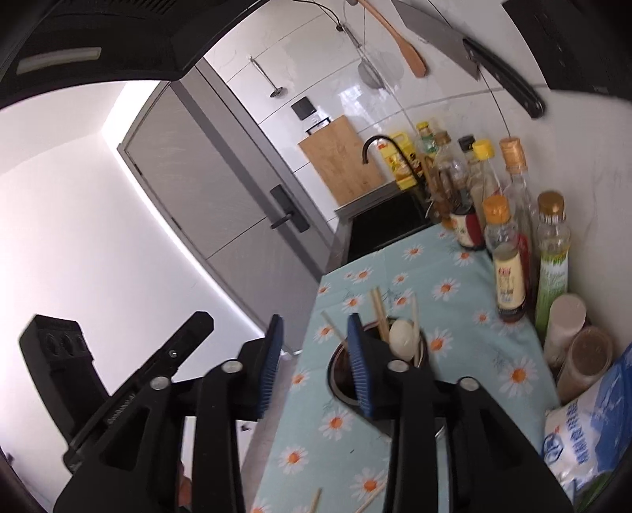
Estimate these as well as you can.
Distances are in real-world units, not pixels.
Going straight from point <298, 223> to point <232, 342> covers 99 centimeters.
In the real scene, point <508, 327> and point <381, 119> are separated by 96 centimeters, point to point.
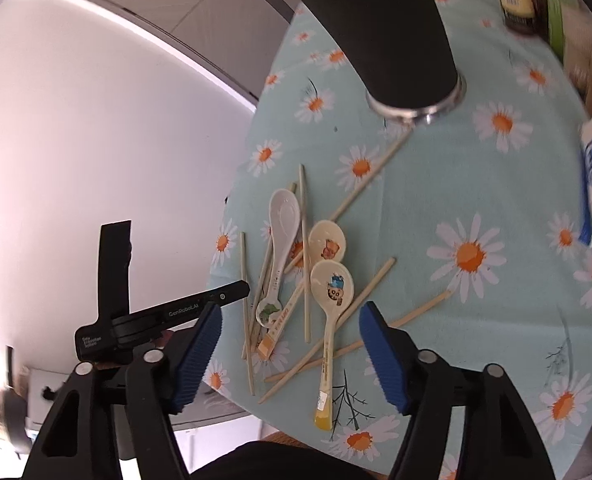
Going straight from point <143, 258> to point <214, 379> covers 119 centimeters.
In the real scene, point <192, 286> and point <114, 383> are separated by 156 centimeters, point to point.
